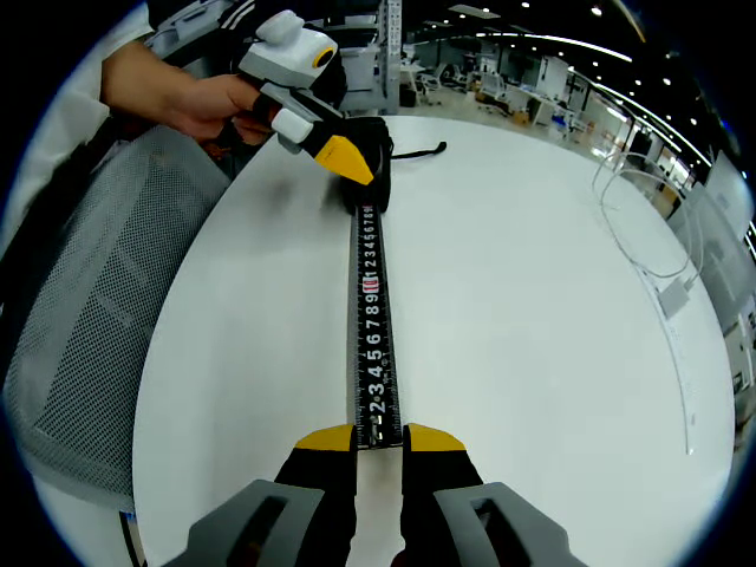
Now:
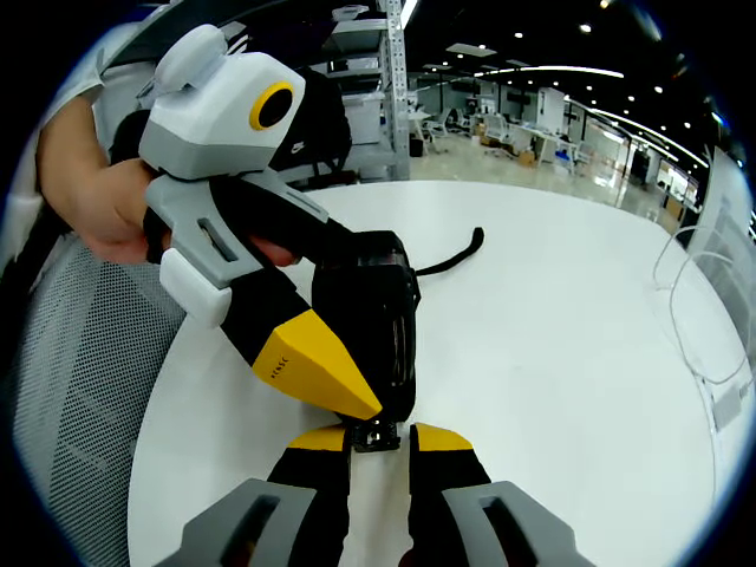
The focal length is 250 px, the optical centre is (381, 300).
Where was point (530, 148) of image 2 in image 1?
[526, 109]
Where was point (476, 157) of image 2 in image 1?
[469, 111]
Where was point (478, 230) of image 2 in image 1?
[443, 143]
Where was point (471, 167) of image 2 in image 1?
[463, 120]
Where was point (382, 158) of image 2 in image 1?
[373, 103]
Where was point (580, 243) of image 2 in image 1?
[530, 163]
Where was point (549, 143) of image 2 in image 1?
[546, 107]
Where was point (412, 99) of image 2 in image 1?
[409, 52]
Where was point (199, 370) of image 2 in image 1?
[239, 216]
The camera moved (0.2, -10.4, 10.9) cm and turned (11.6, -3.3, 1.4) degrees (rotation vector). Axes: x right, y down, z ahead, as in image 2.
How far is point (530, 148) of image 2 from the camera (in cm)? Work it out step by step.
Match in image 1: (526, 109)
Lens distortion: too large to triangulate
Depth ~ 317.4 cm
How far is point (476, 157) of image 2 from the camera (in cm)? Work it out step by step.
Match in image 1: (469, 111)
Lens distortion: too large to triangulate
Depth ~ 329.3 cm
